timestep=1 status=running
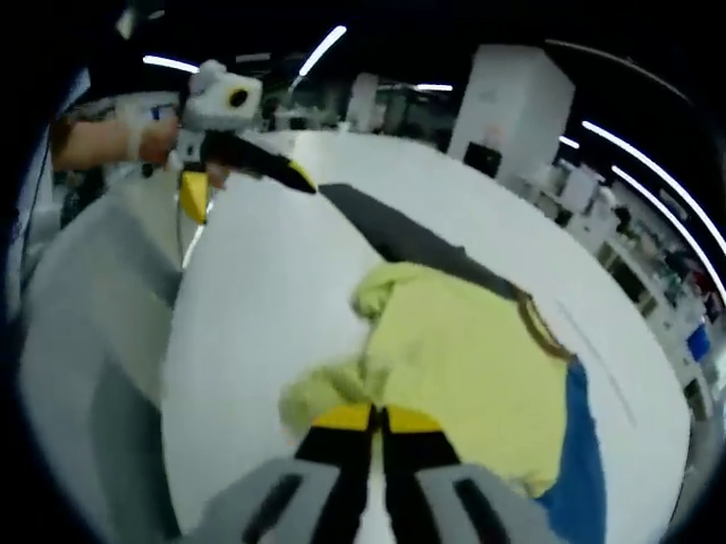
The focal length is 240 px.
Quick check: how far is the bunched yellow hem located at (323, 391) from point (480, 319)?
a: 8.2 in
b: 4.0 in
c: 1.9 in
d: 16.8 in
a
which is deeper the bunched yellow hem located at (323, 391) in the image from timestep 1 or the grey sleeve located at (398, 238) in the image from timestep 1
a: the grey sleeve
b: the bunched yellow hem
a
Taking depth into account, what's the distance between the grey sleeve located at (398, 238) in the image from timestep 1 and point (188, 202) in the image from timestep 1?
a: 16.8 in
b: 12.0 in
b
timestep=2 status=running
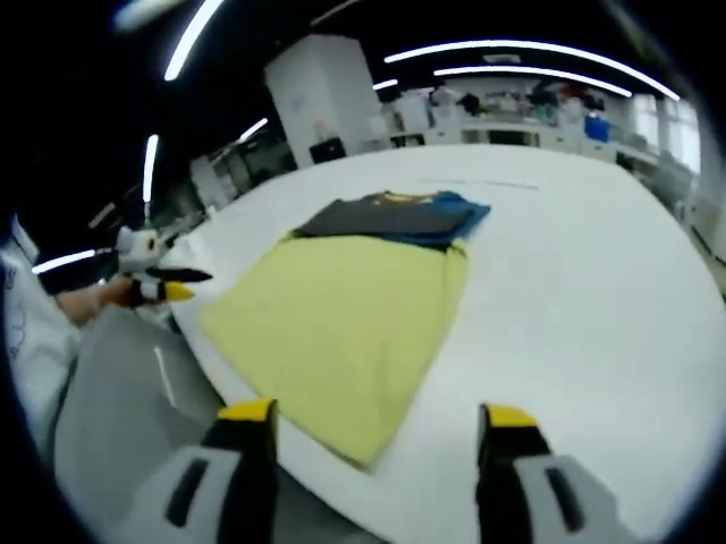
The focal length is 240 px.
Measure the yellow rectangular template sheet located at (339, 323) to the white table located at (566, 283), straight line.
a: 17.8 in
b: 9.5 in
b
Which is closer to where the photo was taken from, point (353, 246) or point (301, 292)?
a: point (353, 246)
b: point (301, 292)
b
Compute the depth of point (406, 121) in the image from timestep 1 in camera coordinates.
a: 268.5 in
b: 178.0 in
b
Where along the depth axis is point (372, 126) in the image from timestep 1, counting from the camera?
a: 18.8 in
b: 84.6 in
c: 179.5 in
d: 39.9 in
c
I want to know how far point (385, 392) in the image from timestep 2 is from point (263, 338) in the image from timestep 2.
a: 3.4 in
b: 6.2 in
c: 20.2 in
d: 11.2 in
b
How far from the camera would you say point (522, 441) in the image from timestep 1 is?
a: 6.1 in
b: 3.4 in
a
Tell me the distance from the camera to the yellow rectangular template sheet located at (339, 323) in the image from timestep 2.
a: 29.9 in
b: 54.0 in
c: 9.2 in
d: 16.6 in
c
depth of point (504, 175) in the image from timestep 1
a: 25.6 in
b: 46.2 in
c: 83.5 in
c
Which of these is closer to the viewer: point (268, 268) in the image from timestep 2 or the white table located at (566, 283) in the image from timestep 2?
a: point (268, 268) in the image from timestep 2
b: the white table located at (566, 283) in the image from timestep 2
b
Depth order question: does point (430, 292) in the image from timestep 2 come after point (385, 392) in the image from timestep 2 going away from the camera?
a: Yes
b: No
a
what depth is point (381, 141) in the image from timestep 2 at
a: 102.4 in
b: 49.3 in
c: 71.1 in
a
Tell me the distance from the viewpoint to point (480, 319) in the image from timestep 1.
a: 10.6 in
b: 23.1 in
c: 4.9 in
a
